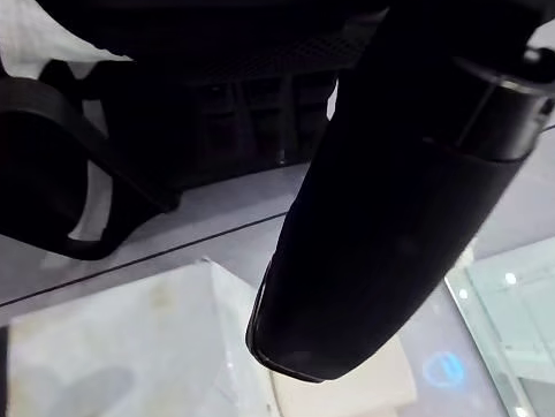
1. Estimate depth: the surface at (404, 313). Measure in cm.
6.3
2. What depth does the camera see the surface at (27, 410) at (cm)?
20.9
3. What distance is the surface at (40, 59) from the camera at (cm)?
45.2
